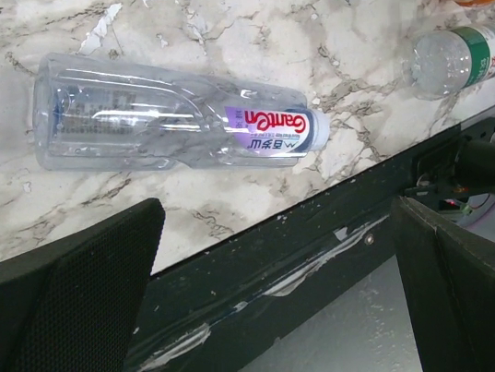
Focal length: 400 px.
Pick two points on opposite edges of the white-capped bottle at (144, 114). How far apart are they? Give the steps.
Physical size ≈ 17.6 cm
Edges: (34, 111), (328, 120)
Size in pixels = √((328 − 34)² + (120 − 111)²) = 294 px
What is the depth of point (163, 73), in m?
0.234
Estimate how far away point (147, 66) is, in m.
0.237
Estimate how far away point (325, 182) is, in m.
0.367
